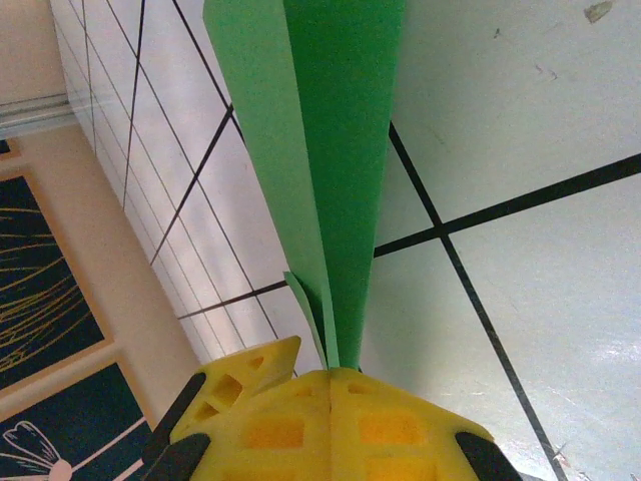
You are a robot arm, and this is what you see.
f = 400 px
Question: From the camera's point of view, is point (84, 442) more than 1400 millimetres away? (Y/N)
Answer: N.

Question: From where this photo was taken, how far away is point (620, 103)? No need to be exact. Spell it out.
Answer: Eighty-one millimetres.

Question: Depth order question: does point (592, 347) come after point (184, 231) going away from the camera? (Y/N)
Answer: N.

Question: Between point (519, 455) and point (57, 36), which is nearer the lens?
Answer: Point (519, 455).

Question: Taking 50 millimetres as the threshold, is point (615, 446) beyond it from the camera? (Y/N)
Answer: Y.

